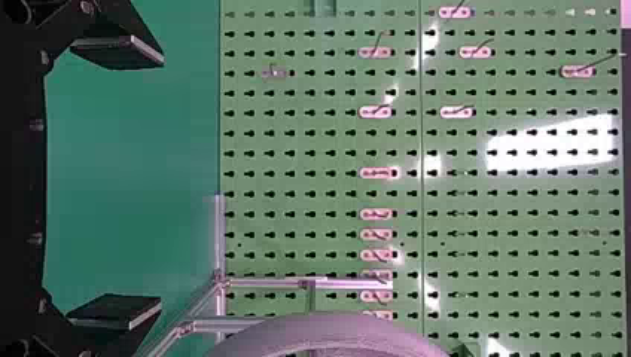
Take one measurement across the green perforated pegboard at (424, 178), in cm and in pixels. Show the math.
Real span ≈ 96.8 cm
Edge pixels: (222, 178), (621, 178)
Span in pixels = 621 − 222 = 399 px
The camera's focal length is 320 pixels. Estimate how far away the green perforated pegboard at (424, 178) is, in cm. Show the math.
Depth = focal length × real span ÷ span in pixels = 320 × 96.8 ÷ 399 = 77.6 cm
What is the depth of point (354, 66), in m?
0.773
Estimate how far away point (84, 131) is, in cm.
33.2
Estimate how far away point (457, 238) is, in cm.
77.2
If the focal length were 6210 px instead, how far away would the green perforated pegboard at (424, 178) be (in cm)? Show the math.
Depth = focal length × real span ÷ span in pixels = 6210 × 96.8 ÷ 399 = 1506.6 cm
